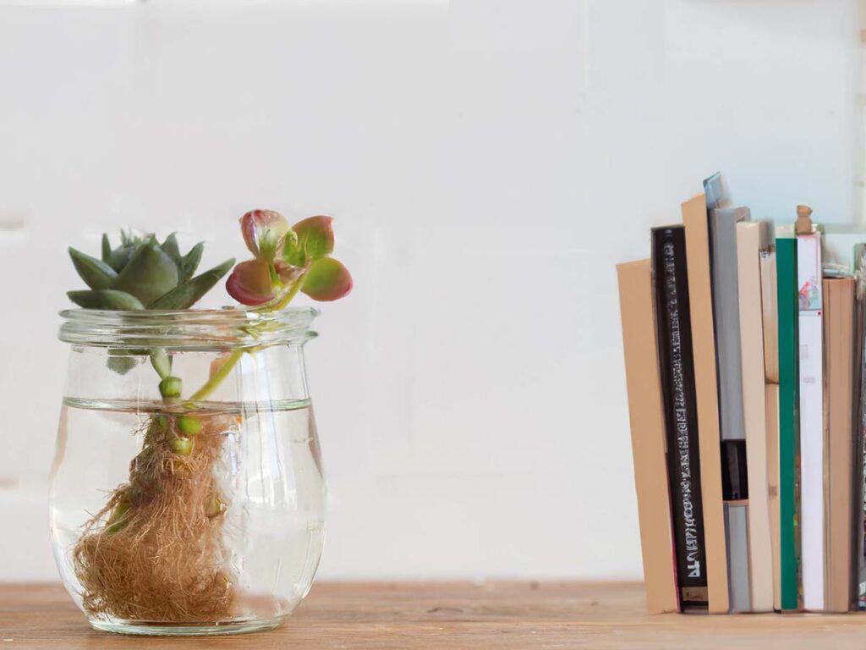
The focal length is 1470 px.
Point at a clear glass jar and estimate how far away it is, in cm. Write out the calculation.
Position in the image: (188, 469)
Opposite edges: (185, 633), (188, 311)
Size in pixels = √((188 - 185)² + (633 - 311)²) = 322 px
Physical size ≈ 15.2 cm
Depth = focal length · physical size / size in pixels = 1470 · 15.2 / 322 = 69.4 cm
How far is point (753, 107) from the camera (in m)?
0.870
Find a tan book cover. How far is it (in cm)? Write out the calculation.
Position in the image: (707, 399)
Opposite edges: (696, 197), (720, 610)
Size in pixels = √((720 - 696)² + (610 - 197)²) = 414 px
Physical size ≈ 21.1 cm
Depth = focal length · physical size / size in pixels = 1470 · 21.1 / 414 = 74.9 cm
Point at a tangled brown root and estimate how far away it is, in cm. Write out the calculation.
Position in the image: (163, 531)
Opposite edges: (137, 619), (195, 415)
Size in pixels = √((195 - 137)² + (619 - 415)²) = 212 px
Physical size ≈ 9.9 cm
Depth = focal length · physical size / size in pixels = 1470 · 9.9 / 212 = 68.6 cm
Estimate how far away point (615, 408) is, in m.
0.870
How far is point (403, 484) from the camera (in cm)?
86.5
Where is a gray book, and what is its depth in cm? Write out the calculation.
Position in the image: (726, 320)
Opposite edges: (724, 208), (742, 468)
Size in pixels = √((742 - 724)² + (468 - 208)²) = 261 px
Physical size ≈ 13.4 cm
Depth = focal length · physical size / size in pixels = 1470 · 13.4 / 261 = 75.5 cm
